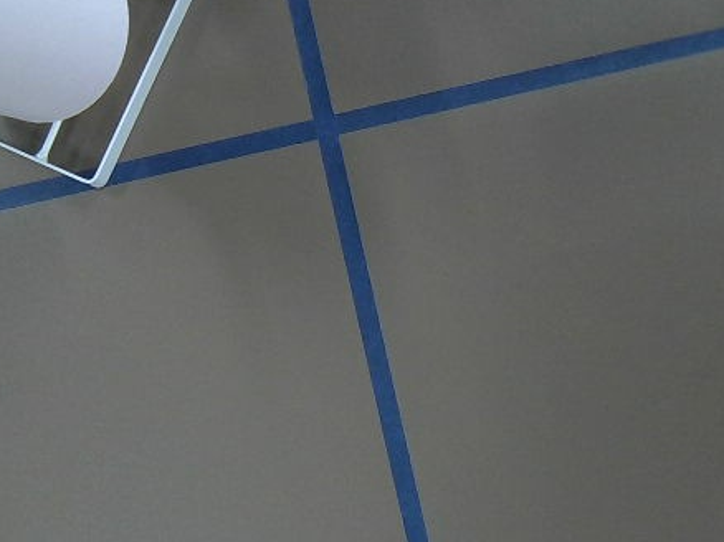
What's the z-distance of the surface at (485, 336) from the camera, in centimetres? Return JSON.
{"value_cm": 36.9}

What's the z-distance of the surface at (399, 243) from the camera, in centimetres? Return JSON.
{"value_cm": 37.0}

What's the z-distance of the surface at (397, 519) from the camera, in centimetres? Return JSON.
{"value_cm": 36.5}

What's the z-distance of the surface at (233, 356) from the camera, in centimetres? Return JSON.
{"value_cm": 36.8}

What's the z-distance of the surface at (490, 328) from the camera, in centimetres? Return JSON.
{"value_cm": 36.9}

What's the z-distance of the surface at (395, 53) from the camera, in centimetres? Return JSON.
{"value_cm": 37.4}

